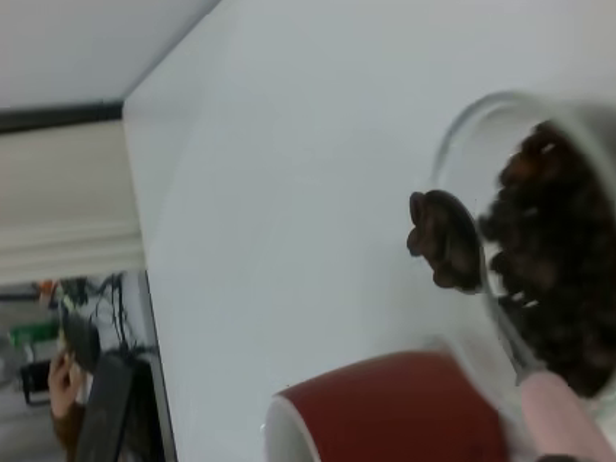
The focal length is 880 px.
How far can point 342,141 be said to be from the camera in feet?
1.599

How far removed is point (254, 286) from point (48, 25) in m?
0.247

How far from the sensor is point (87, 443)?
5.247ft

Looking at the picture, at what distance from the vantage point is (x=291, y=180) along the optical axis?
56.3 cm

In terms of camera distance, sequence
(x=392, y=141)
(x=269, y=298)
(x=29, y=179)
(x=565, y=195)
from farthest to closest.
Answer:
(x=29, y=179), (x=269, y=298), (x=392, y=141), (x=565, y=195)

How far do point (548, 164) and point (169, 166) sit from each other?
0.616m

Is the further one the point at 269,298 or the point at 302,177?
the point at 269,298

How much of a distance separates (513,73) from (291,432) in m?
0.181

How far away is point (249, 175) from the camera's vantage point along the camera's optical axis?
0.631 meters

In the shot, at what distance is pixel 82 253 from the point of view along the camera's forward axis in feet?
3.203

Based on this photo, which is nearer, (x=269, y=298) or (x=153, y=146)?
(x=269, y=298)

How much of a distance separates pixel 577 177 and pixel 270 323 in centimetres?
41.8

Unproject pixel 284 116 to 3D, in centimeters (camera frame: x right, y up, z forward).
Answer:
(-1.5, 7.1, 55.7)

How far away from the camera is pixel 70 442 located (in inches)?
81.23

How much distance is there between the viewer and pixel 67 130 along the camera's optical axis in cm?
96.9

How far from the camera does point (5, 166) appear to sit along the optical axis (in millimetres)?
943

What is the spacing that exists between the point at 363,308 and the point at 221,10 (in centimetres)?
26.0

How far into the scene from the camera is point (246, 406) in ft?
2.372

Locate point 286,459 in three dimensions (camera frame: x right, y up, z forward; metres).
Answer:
(-0.010, -0.106, 0.404)

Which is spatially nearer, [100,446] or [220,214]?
[220,214]

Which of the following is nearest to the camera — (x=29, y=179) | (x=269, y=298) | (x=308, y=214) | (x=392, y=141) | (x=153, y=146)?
(x=392, y=141)

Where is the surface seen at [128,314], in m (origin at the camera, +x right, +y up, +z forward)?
(-0.310, -0.144, 1.514)

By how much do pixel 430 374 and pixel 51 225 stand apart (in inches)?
25.86
